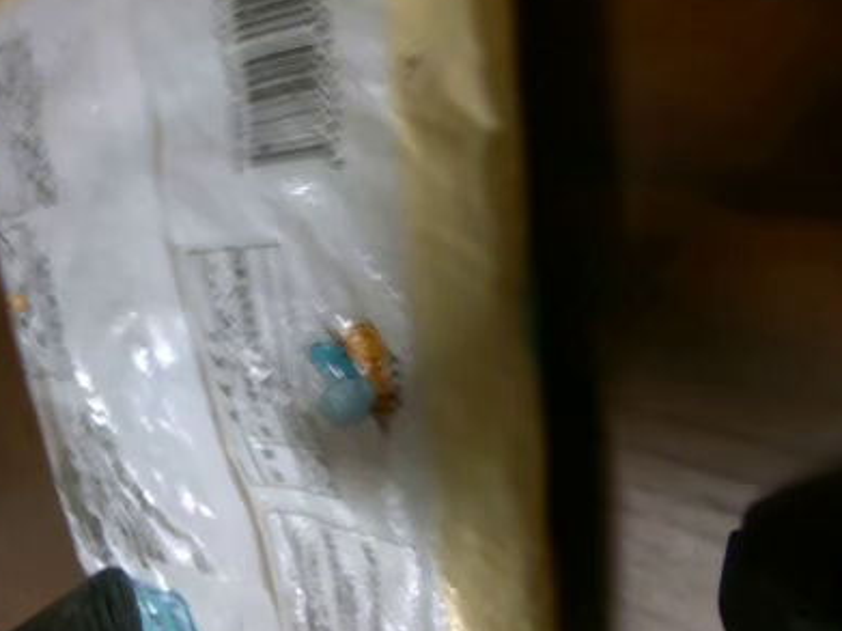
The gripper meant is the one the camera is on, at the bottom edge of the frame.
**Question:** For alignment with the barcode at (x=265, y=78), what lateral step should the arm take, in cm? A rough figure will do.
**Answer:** left 2 cm

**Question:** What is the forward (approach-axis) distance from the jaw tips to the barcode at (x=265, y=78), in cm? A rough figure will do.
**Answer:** 3 cm

